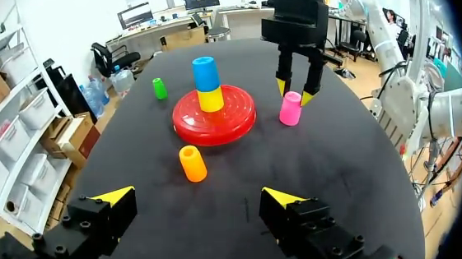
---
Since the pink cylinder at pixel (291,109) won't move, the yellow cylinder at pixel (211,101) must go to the right in the image to meet it.
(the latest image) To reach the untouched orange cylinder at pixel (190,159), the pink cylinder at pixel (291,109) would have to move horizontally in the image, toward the left.
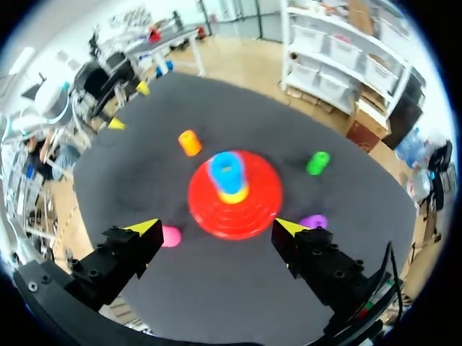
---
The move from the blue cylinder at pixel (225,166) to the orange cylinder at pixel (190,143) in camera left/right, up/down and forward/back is 0.07m to the left, 0.05m up and 0.12m forward.
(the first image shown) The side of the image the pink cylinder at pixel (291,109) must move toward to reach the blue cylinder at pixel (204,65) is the left.
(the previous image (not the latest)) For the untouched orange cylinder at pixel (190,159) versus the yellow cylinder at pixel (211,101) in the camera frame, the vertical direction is down.
